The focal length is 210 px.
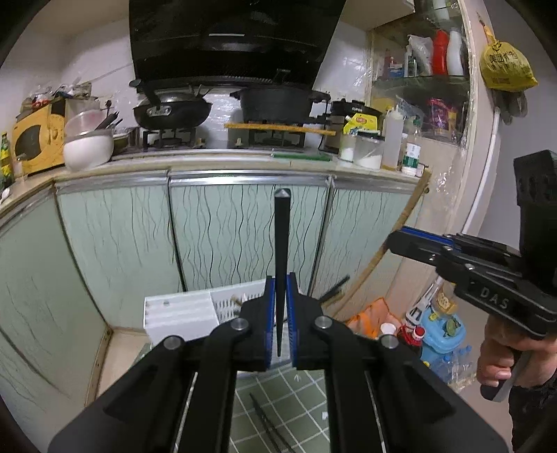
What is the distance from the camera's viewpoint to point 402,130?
2.256ft

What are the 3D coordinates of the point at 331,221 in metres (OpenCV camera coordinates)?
(0.164, -0.029, 0.641)

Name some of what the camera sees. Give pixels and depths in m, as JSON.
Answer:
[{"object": "pale green cabinet doors", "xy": [226, 227], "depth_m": 0.597}]

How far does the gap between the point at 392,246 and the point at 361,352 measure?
0.366 ft

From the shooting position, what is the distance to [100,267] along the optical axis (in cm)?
55.2

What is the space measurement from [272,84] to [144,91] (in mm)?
543

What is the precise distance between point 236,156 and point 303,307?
1.719 feet

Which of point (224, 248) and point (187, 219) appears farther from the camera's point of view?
point (224, 248)

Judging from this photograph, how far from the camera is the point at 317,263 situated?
2.334ft

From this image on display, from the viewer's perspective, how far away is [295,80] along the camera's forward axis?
2.787ft

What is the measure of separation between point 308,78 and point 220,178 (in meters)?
0.733

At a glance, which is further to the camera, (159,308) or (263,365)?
(159,308)

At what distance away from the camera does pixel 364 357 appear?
0.204ft

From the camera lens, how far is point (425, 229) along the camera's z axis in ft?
2.317

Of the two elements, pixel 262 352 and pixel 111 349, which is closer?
pixel 262 352

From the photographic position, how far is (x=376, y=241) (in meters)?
0.724

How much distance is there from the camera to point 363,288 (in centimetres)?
83.4

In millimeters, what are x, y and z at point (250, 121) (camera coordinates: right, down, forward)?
(-106, -416, 733)
